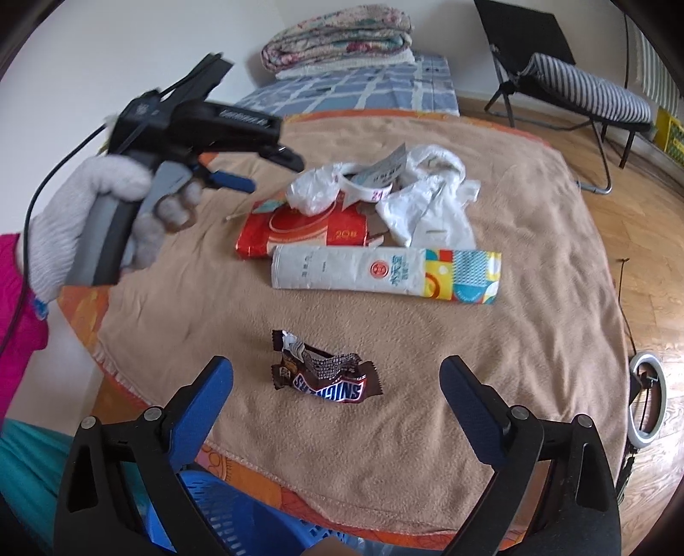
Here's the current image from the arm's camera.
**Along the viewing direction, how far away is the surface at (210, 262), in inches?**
About 11.1 inches

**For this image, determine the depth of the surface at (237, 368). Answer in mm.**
About 207 millimetres

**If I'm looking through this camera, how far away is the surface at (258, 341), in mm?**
About 216 millimetres

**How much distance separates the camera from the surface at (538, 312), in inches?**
About 6.9 inches

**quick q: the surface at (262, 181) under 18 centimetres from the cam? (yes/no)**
No

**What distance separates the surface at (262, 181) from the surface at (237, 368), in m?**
About 0.264 metres

